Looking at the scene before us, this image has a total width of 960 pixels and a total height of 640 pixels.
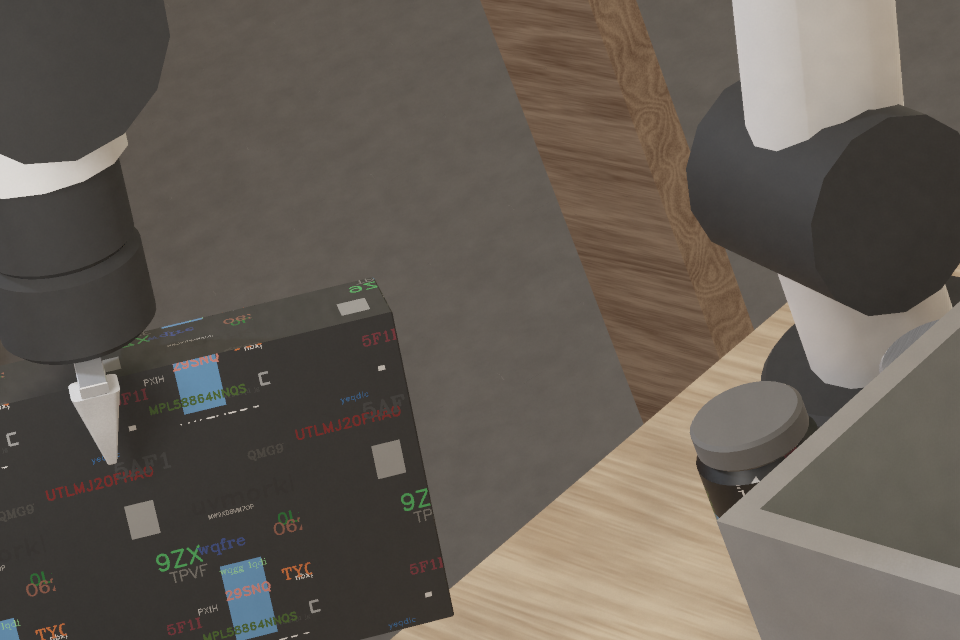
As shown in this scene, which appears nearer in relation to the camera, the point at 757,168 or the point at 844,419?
the point at 844,419

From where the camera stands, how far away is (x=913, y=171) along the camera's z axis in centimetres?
159.6

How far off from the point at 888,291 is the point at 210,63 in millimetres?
3427

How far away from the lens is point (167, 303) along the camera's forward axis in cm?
428.8

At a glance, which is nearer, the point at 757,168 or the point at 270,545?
the point at 270,545

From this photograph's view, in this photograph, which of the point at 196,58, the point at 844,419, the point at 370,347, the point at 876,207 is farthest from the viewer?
the point at 196,58

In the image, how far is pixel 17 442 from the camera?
1.447 m

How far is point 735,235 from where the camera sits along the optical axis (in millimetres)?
1649

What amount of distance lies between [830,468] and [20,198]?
1.240 ft

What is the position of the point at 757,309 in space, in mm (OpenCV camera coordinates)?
(334, -13, 3731)

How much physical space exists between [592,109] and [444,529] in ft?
2.682

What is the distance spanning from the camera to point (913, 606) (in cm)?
120.3

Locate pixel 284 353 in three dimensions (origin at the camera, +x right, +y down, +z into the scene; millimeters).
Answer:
(-92, 16, 1458)

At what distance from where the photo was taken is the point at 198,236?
443.3 cm

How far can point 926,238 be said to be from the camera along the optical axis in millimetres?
1613

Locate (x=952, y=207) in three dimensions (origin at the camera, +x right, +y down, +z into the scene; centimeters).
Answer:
(24.6, -5.9, 161.6)

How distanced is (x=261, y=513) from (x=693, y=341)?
1540 mm

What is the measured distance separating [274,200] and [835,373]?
2826mm

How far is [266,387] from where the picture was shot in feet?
4.797

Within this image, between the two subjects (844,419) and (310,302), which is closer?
(844,419)

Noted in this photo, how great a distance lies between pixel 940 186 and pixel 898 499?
0.324 m

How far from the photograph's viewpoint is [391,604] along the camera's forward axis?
151.0 centimetres

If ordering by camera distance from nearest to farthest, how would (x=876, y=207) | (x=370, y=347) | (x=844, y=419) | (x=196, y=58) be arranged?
(x=844, y=419)
(x=370, y=347)
(x=876, y=207)
(x=196, y=58)
